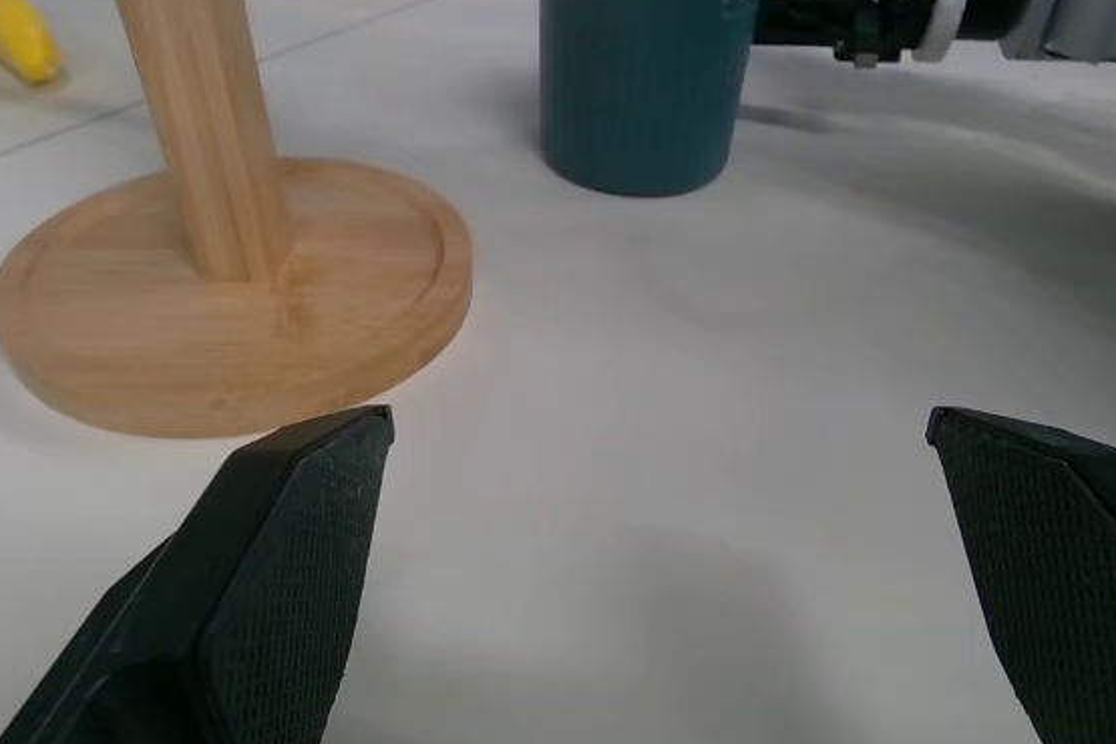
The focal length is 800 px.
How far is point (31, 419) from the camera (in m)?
0.192
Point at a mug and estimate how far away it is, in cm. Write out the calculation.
Pixel: (652, 35)
Edges: (539, 45), (751, 45)
Apparent span = 751 - 539 = 212 px
Actual span ≈ 7.3 cm
Depth = focal length * actual span / apparent span = 800 * 7.3 / 212 = 27.5 cm
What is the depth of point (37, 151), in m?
0.287
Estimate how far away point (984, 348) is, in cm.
24.2
